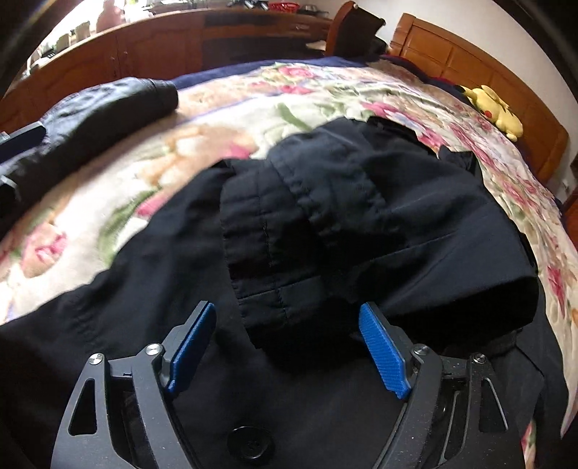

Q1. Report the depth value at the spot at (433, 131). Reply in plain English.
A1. The spot at (433, 131) is at a depth of 0.370 m.

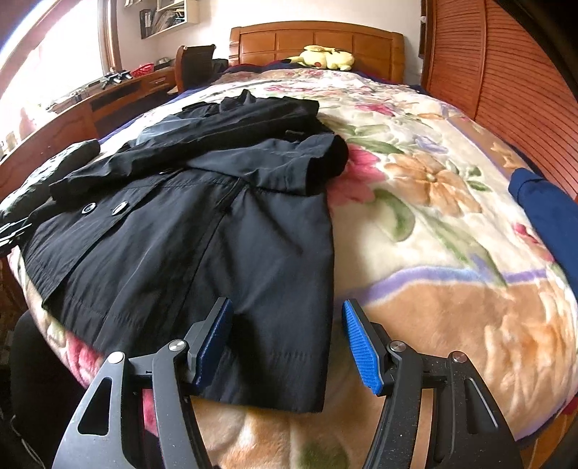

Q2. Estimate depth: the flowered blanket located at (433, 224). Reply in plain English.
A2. Along the camera's viewing axis, the flowered blanket located at (433, 224) is 0.173 m out.

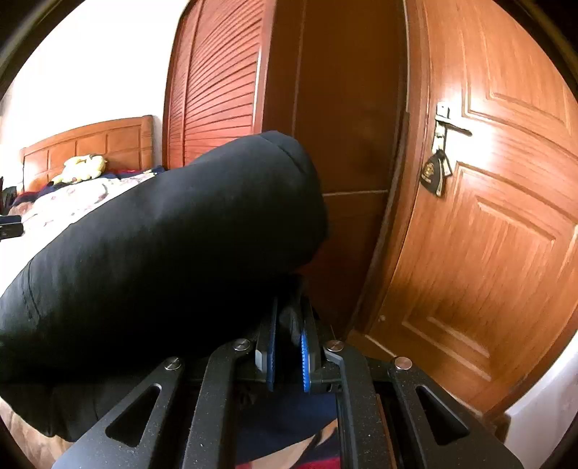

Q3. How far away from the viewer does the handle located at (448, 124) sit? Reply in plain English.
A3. The handle located at (448, 124) lies at roughly 0.497 m from the camera.

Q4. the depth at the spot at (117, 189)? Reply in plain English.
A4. In camera coordinates, the spot at (117, 189) has a depth of 0.995 m.

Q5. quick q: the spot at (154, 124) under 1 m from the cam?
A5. no

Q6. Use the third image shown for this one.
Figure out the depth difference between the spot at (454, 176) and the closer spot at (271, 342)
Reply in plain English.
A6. Relative to the spot at (271, 342), the spot at (454, 176) is further back by 0.461 m.

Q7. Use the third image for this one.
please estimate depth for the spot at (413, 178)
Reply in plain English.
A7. Looking through the camera, the spot at (413, 178) is about 0.666 m away.

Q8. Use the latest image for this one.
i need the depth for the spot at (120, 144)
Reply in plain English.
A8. From the lens, the spot at (120, 144) is about 1.277 m away.

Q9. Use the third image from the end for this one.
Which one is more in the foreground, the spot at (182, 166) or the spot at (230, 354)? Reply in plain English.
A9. Out of the spot at (182, 166) and the spot at (230, 354), closest to the camera is the spot at (230, 354).

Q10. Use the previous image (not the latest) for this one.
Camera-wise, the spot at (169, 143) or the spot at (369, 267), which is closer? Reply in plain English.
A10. In the depth comparison of the spot at (169, 143) and the spot at (369, 267), the closer one is the spot at (369, 267).

